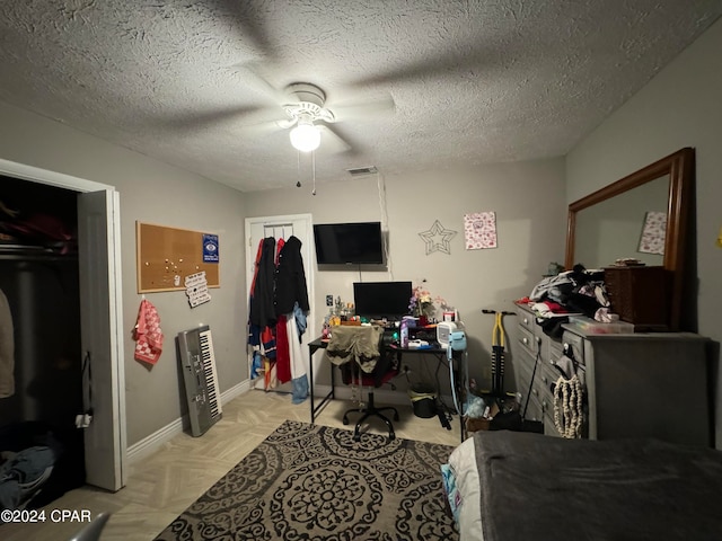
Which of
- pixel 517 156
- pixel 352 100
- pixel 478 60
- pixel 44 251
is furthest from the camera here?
pixel 517 156

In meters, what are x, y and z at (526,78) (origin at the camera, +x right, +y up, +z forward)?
(0.85, 0.99, 1.43)

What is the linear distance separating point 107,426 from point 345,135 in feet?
8.48

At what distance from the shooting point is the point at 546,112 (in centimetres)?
176

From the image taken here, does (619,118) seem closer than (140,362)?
Yes

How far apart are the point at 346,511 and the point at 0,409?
2630 millimetres

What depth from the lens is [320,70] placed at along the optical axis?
1.34m

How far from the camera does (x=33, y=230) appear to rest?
1.89m

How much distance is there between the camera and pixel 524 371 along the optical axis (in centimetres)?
225

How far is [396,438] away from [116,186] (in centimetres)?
299

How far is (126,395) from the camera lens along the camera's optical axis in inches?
85.0

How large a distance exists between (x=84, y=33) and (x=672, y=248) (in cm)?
275

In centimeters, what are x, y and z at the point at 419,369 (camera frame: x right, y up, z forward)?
(61, -104, 291)

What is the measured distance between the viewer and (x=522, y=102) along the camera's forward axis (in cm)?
164

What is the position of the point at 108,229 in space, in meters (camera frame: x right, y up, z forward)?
(-1.67, 0.27, 1.83)

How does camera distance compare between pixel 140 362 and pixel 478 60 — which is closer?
pixel 478 60

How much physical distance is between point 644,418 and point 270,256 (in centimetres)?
316

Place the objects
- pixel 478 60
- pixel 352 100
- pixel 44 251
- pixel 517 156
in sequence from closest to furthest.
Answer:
pixel 478 60
pixel 352 100
pixel 44 251
pixel 517 156

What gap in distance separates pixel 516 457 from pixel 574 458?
0.21 m

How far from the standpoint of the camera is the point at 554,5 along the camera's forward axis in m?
1.03

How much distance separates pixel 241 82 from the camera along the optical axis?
142cm

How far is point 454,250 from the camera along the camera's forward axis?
2.81 metres

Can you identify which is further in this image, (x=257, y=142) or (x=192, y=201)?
(x=192, y=201)
